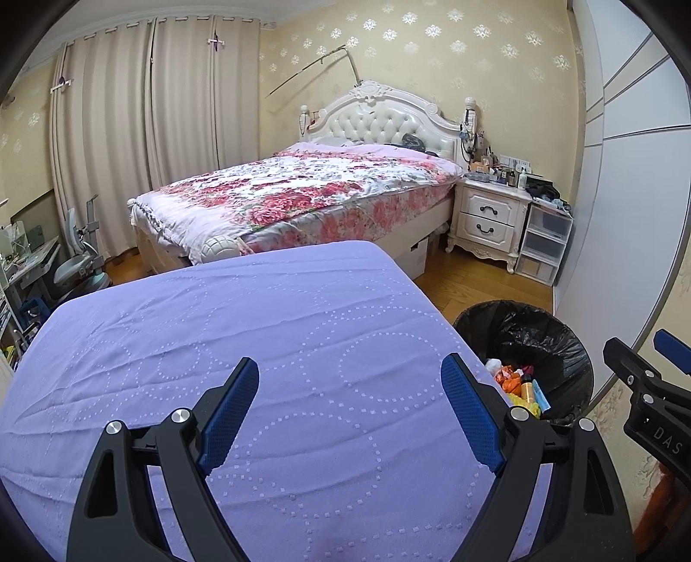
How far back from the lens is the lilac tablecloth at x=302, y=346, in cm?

~27.4 cm

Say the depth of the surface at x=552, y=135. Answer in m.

~1.277 m

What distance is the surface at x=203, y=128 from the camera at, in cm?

~213.9 cm

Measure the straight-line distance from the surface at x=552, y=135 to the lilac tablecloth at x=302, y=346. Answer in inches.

~87.2 in

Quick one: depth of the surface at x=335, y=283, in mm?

~372 mm

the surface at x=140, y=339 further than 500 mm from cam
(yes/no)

no

